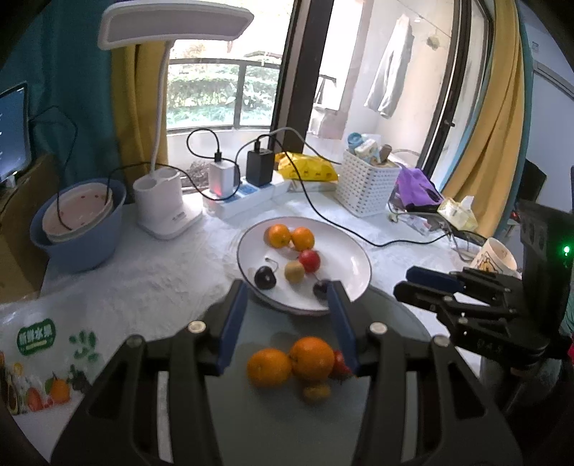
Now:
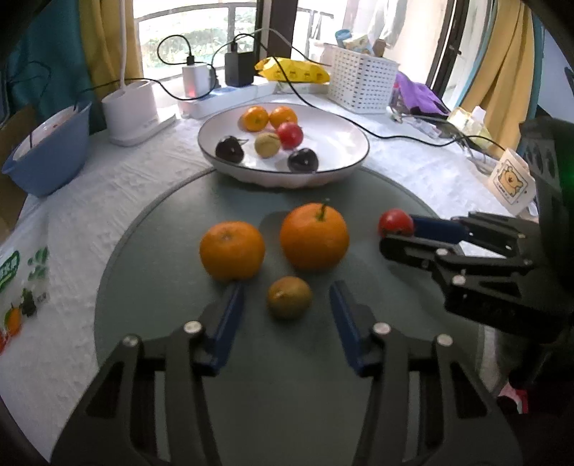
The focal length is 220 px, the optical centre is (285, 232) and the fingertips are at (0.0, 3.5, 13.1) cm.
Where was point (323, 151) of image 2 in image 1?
[335, 275]
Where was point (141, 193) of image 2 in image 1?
[186, 302]
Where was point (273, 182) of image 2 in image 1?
[303, 313]
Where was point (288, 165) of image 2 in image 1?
[313, 296]
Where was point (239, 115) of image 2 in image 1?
[265, 228]
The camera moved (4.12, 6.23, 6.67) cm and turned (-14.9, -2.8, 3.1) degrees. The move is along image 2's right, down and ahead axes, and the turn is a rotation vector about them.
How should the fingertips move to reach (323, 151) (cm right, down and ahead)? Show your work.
Match in image 1: (335, 275)
Lens distortion: too large to triangulate
Estimated depth: about 22.9 cm
Right of the camera: about 4.1 cm
Down from the camera: about -8.8 cm
From the fingertips = (right, down, depth) - fingertips = (4.1, -8.8, 22.9) - (0.0, 3.5, 13.1) = (4.1, -12.3, 9.8) cm
Would the fingertips close on that exact spot? no
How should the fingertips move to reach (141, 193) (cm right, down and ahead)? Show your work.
Match in image 1: (186, 302)
Lens distortion: too large to triangulate
Estimated depth: about 17.8 cm
Right of the camera: about -13.9 cm
Down from the camera: about -3.7 cm
From the fingertips = (right, down, depth) - fingertips = (-13.9, -3.7, 17.8) - (0.0, 3.5, 13.1) = (-13.9, -7.2, 4.7) cm
Would the fingertips close on that exact spot? no
